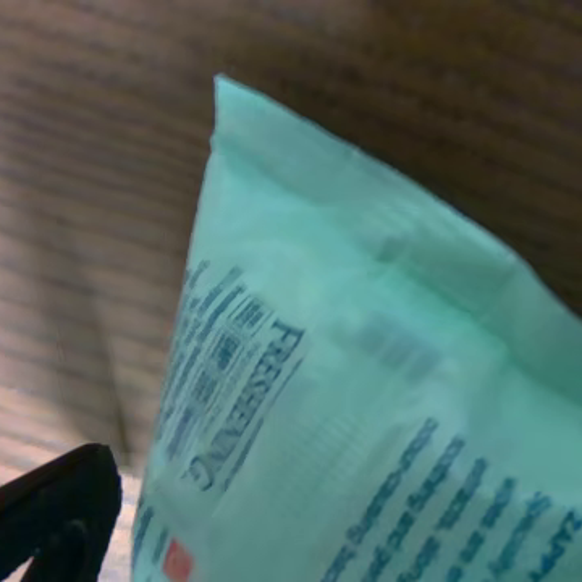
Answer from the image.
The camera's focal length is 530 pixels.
Prompt: Say the move that gets the fingers lined up with the teal packet at [343, 422]. Use cm.
Response: Translate 0.2 cm to the left and 3.6 cm up.

